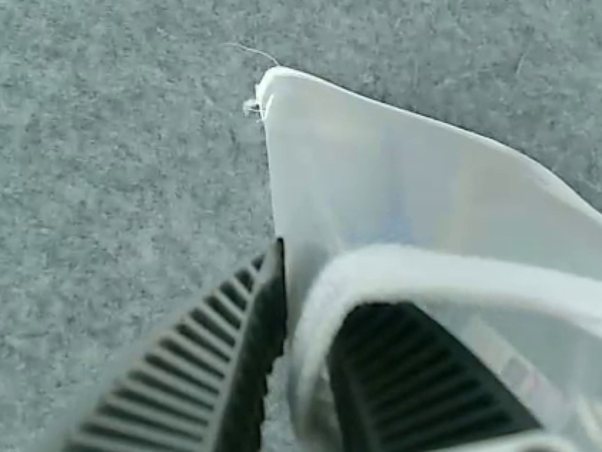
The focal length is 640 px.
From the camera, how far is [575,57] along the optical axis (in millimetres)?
293

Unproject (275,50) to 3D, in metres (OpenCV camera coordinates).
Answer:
(-0.011, -0.078, 0.285)

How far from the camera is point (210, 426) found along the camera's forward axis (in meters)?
0.086

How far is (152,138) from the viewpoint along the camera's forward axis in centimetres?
27.3

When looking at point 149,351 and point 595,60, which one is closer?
point 149,351

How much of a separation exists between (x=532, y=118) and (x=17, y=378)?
0.238 metres

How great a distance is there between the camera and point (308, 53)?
11.25 inches

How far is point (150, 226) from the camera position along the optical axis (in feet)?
0.877

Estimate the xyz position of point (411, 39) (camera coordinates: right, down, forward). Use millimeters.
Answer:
(51, -86, 291)

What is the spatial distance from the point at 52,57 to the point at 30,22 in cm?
1.8

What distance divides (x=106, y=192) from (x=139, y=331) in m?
0.057

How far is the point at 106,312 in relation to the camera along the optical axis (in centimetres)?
26.0

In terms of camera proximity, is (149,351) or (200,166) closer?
(149,351)

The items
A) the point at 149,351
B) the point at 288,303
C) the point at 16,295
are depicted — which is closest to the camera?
the point at 149,351

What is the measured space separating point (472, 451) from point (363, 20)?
246 millimetres

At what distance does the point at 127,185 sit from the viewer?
0.269 m

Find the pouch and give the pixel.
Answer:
[472, 216]

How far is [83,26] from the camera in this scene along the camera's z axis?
0.280 meters
